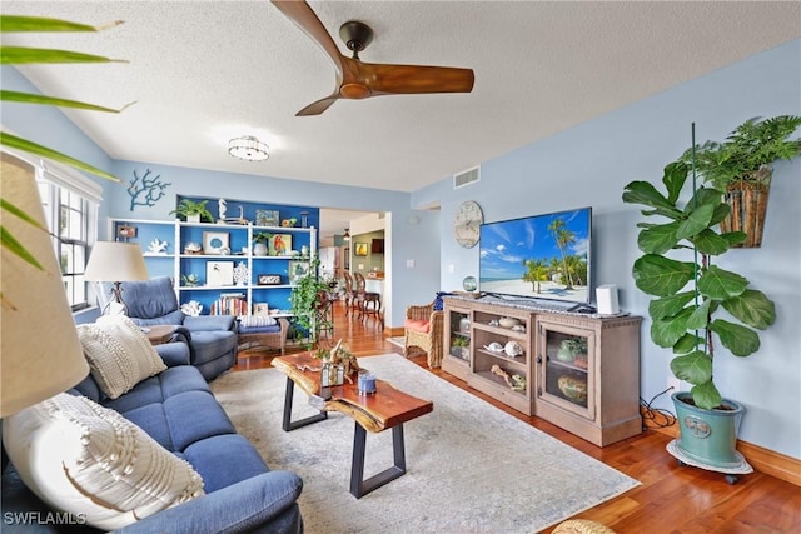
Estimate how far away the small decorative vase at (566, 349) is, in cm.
271.5
